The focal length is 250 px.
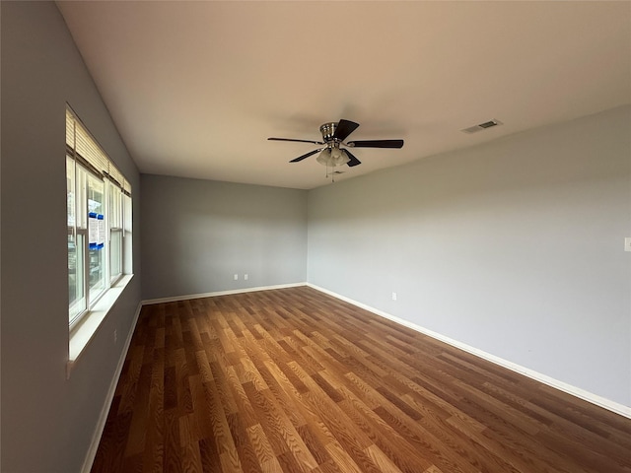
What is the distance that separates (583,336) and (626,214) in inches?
42.9

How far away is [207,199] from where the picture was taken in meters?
5.13

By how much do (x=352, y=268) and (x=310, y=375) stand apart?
2.67 metres

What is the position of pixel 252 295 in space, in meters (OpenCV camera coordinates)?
(-1.33, 1.25, 5.39)

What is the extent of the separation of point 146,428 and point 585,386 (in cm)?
359

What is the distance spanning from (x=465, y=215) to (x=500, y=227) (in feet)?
1.31

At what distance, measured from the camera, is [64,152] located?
49.0 inches

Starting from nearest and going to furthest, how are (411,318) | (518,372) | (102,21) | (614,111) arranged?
1. (102,21)
2. (614,111)
3. (518,372)
4. (411,318)

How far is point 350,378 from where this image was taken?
7.93 feet

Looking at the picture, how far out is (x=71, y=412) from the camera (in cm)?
128

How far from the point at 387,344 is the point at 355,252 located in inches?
77.7

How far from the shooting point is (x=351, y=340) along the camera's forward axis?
3264mm

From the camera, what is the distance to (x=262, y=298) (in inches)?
204

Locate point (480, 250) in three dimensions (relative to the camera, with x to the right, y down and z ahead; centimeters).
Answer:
(193, 17, 295)

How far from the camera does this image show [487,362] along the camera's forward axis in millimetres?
2809

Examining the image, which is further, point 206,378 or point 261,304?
point 261,304

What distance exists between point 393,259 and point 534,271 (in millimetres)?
1788

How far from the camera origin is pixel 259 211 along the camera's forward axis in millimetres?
5707

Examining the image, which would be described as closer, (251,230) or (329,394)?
(329,394)

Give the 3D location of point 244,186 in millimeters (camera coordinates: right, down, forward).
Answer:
(-1554, -1082, 5504)

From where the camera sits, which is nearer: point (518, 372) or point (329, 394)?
point (329, 394)

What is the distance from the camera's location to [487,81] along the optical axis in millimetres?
1709

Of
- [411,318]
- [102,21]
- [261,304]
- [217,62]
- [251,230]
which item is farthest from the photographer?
[251,230]
